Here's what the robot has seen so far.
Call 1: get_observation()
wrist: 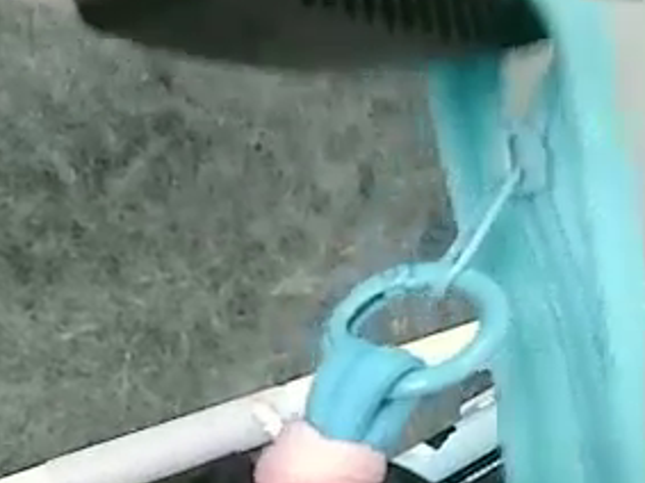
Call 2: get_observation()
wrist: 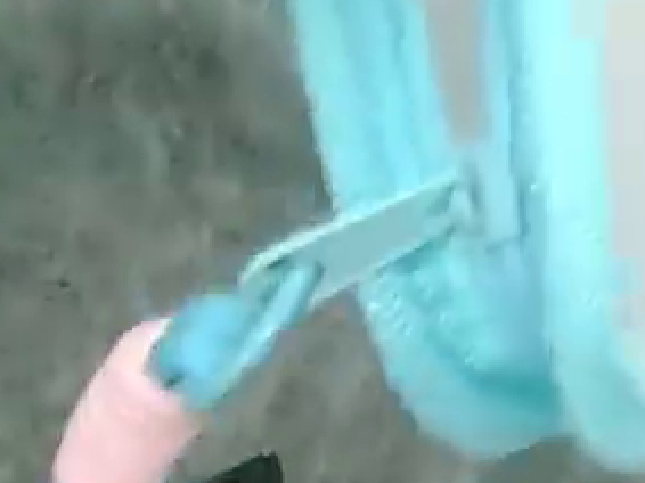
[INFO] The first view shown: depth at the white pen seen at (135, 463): 225 mm
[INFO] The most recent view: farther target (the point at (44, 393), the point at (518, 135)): the point at (44, 393)
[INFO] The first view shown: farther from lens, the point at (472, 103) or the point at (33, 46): the point at (33, 46)
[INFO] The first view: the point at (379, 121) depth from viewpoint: 259 mm
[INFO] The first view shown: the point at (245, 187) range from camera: 250 mm
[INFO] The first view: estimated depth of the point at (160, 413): 240 mm
